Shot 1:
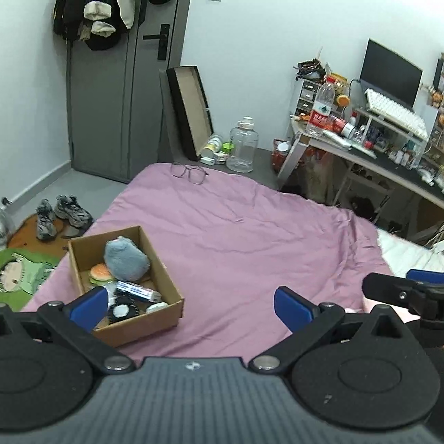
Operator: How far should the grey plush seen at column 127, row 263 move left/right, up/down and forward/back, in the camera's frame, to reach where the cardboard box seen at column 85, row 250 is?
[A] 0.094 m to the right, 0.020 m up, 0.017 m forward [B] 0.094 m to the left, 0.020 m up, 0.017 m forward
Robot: [B] 0.094 m to the left, 0.020 m up, 0.017 m forward
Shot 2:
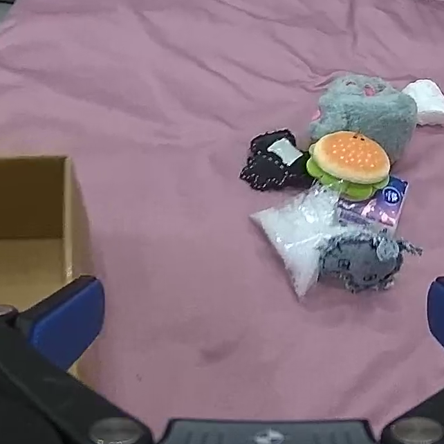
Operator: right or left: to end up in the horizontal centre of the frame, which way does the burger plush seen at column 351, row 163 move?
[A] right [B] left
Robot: [B] left
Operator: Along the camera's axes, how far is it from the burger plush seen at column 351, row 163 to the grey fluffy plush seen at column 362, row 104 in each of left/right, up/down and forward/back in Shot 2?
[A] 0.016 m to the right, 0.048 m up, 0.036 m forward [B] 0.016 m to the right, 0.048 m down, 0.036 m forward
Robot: [A] 0.016 m to the right, 0.048 m up, 0.036 m forward
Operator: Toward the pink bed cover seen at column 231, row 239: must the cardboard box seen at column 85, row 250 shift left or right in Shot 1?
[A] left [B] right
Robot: [B] right
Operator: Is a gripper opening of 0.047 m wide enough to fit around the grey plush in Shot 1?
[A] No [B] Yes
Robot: [A] No
